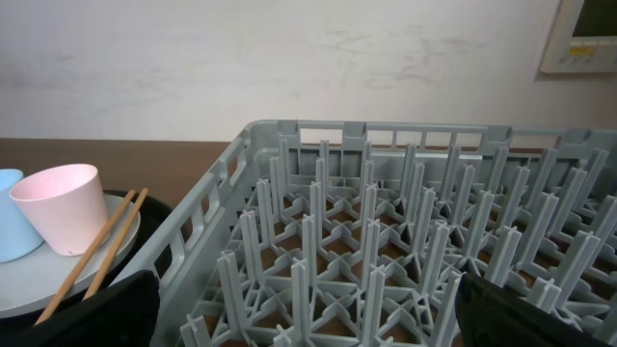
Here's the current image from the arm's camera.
(1) Question for the scene: gripper goes 40cm ahead in its facing direction — is the wooden chopstick at (103,232) still beyond it?
Solution: nope
(2) Lateral offset, tool tip to the wooden chopstick at (103,232)? Answer in centimetres.
Solution: left: 22cm
